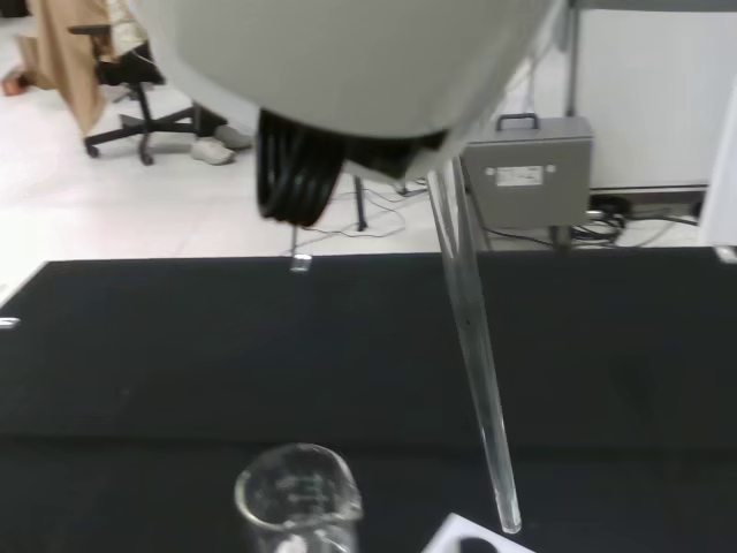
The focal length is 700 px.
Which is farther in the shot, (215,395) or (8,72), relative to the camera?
(8,72)

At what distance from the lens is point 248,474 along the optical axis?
0.43m

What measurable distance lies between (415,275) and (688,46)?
199.7 cm

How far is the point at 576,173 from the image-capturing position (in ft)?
7.60

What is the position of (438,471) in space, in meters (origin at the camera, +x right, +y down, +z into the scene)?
(0.052, 0.152, 0.552)

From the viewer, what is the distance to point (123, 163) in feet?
11.77

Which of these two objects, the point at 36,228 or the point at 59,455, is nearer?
the point at 59,455

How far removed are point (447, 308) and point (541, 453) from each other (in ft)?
0.75

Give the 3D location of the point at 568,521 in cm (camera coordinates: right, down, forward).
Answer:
(13.9, 17.3, 50.2)

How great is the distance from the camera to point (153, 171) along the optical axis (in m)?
3.46

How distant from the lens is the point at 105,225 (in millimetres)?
2934

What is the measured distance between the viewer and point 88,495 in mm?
557

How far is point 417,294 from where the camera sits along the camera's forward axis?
0.79 meters

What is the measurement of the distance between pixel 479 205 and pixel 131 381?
72.38 inches

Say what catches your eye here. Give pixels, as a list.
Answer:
- rod (473,346)

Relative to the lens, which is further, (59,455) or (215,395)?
(215,395)

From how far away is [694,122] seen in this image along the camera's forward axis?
2.50m

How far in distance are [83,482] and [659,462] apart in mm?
454
